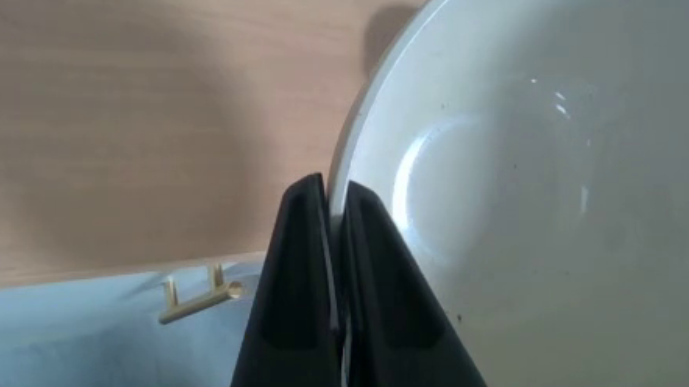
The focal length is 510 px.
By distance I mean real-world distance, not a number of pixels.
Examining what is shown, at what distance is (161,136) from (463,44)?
0.125 meters

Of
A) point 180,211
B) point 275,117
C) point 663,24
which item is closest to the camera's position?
point 663,24

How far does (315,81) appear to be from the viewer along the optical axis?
28.0 cm

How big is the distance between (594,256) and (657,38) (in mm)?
71

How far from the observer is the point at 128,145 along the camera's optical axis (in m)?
0.195

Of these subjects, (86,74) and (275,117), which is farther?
(275,117)

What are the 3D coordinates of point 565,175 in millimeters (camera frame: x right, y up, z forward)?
(75, 6, 183)

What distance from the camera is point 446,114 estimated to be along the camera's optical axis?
164 millimetres

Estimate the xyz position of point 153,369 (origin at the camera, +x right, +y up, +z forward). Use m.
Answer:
(-0.352, -0.322, 0.884)

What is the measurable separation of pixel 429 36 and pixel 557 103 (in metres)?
0.063

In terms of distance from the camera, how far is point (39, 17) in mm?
190

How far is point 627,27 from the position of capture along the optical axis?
16.1 centimetres

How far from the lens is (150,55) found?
21.8 cm

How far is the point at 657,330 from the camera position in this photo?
17.3cm

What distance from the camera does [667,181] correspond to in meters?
0.178

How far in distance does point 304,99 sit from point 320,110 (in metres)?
0.011

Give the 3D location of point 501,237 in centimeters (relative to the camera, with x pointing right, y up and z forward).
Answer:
(5.4, -1.6, 18.1)

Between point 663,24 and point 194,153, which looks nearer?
point 663,24

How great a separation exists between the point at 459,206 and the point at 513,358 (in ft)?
0.175

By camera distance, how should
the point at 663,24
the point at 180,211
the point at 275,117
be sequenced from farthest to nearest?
the point at 275,117, the point at 180,211, the point at 663,24

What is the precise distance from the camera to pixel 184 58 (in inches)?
9.02

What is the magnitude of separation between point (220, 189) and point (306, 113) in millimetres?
73
